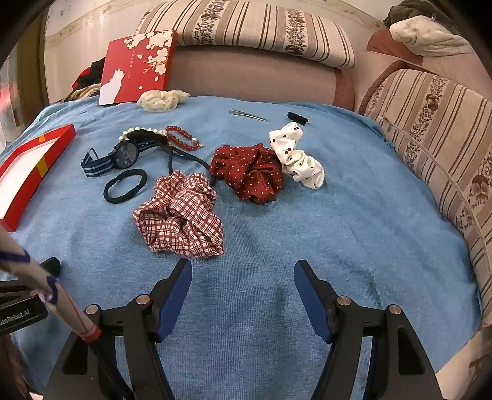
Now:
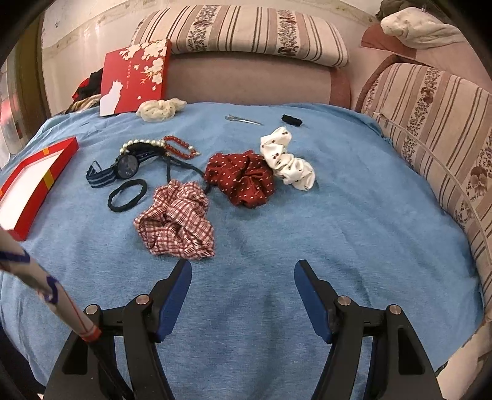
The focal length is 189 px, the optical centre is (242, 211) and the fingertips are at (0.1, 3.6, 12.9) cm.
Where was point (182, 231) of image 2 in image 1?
[187, 226]
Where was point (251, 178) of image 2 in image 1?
[261, 172]
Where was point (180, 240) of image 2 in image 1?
[185, 236]
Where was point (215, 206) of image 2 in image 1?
[221, 200]
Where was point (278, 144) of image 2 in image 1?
[290, 139]
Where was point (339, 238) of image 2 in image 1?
[349, 239]
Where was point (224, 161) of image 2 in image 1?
[232, 153]
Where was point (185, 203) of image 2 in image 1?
[192, 195]
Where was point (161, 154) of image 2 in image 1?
[163, 143]
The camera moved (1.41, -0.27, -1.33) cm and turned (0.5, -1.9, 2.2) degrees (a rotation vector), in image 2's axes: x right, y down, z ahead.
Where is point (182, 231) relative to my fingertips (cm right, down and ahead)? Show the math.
Match in image 1: (187, 226)
Lens distortion: too large to triangulate
Depth ~ 15.2 cm
Right of the camera ~ -5.0 cm
Down from the camera ~ 1.7 cm
Offset = (right, down, depth) - fingertips = (-5.0, 1.7, 15.2) - (0.1, 3.6, 12.9) = (-5.1, -1.9, 2.3) cm
Between the fingers? no
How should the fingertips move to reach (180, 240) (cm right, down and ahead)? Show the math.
Match in image 1: (185, 236)
Lens distortion: small
Corrected for the turn = (185, 236) rotated by (-0.5, 1.9, -2.2) degrees = (193, 239)
Disparity in x = 193 - 180 = 13 px
Pixels from centre = 193 - 242 = -49 px
Depth = (focal length * move right - pixels from centre * move ahead) / disparity = (189 * 1.41 - (-49) * (-1.33)) / 13 = (266.49 - 65.17) / 13 = 201.32 / 13 = 15.5 cm
Right of the camera ~ -5.3 cm
Down from the camera ~ 2.4 cm
Offset = (right, down, depth) - fingertips = (-5.3, 2.4, 15.5) - (0.1, 3.6, 12.9) = (-5.4, -1.2, 2.6) cm
Between the fingers? no
